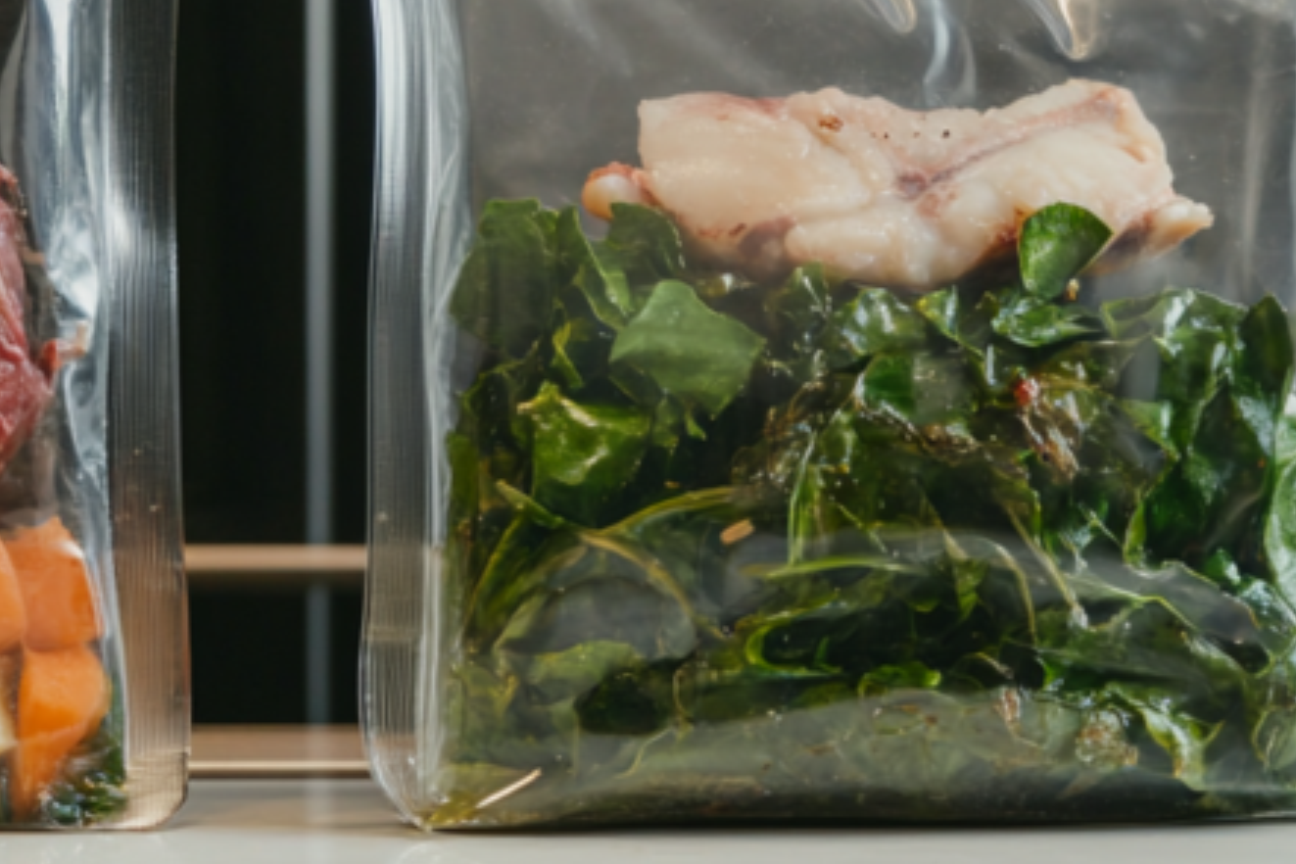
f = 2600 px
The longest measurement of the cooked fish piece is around 0.14 m.
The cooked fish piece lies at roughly 0.58 m from the camera.
